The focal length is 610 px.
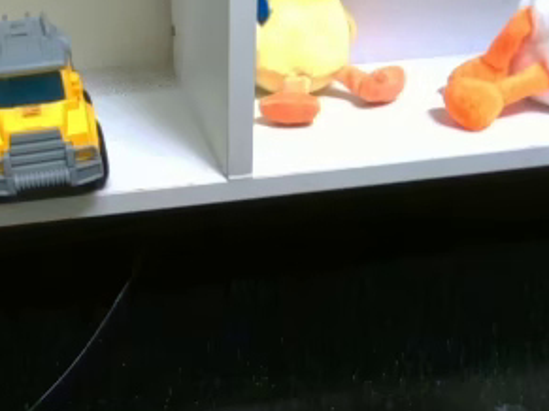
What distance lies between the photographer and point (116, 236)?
1.423ft

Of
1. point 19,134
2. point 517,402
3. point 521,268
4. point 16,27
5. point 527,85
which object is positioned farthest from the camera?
point 521,268

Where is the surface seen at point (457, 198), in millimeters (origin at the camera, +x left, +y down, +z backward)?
(-137, -4, -511)

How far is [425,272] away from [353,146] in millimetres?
123

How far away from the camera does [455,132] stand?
35.2 cm

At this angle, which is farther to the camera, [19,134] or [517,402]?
[517,402]

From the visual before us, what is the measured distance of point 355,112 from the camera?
377 mm

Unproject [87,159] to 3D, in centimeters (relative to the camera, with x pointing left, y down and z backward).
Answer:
(8.3, -2.1, -26.5)

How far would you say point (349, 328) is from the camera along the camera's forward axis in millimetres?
363

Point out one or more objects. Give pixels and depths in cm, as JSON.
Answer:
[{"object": "yellow toy truck", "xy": [34, 110], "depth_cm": 26.1}]

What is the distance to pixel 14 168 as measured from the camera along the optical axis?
252mm

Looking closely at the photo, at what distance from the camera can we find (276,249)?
43.2cm

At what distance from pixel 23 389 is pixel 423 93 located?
0.29 m

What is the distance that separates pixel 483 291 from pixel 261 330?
14.4 centimetres

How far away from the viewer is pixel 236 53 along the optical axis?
0.28 meters

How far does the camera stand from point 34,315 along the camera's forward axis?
1.150 feet

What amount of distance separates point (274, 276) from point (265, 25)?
0.15m

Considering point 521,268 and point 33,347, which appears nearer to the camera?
point 33,347
